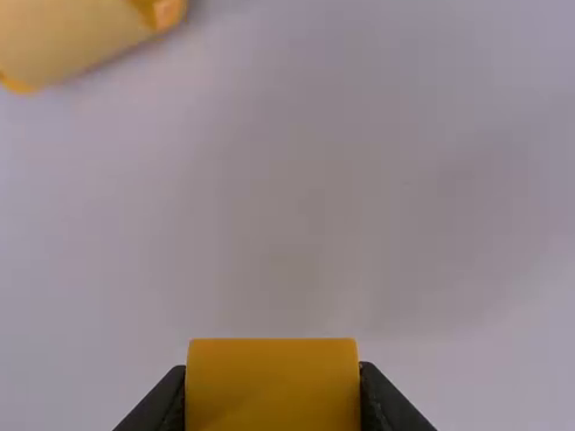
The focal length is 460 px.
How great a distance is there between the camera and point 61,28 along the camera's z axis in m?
0.10

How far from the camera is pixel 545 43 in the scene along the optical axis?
132 mm

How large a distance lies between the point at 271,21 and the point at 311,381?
9.5 centimetres

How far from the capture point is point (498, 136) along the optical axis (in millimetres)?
142

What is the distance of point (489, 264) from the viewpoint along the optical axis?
0.16 metres

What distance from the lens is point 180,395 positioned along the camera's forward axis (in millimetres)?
80

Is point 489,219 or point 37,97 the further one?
point 489,219

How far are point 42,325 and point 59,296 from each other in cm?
1.5

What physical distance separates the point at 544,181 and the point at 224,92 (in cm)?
10.4

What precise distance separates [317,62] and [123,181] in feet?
0.23

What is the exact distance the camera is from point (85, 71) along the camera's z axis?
0.13 metres

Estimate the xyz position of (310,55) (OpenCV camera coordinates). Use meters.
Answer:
(0.006, -0.045, 0.131)

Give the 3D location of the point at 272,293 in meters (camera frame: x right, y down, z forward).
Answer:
(-0.005, 0.028, 0.161)

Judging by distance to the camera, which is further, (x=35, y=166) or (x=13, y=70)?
(x=35, y=166)

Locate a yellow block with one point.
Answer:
[271,417]

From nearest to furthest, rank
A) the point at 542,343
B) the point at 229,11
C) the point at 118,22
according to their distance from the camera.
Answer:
the point at 118,22 < the point at 229,11 < the point at 542,343

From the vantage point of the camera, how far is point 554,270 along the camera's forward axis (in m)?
0.16

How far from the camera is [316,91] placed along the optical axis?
0.14 m
